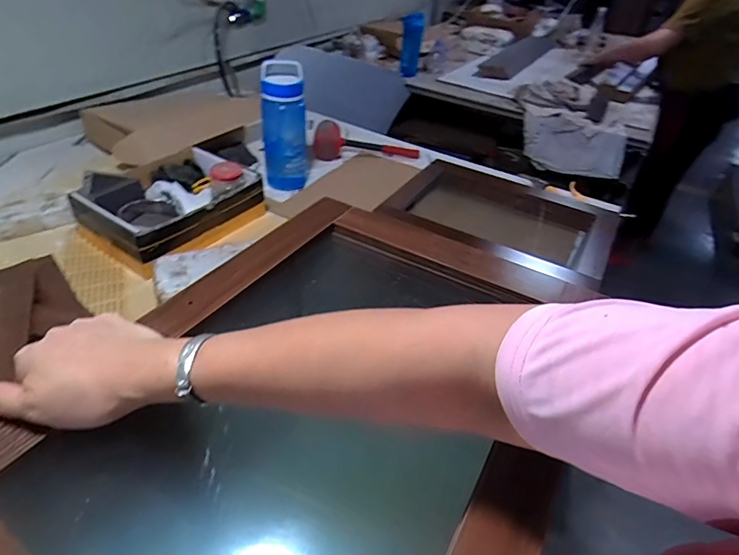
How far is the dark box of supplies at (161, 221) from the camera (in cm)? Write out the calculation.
Edge pixels: (79, 223), (262, 180)
True size ≈ 38.8 cm
Apparent size = √((262 - 79)² + (223 - 180)²) = 188 px
Focal length ≈ 460 px
Distance from the camera = focal length · true size / apparent size = 460 · 38.8 / 188 = 94.9 cm
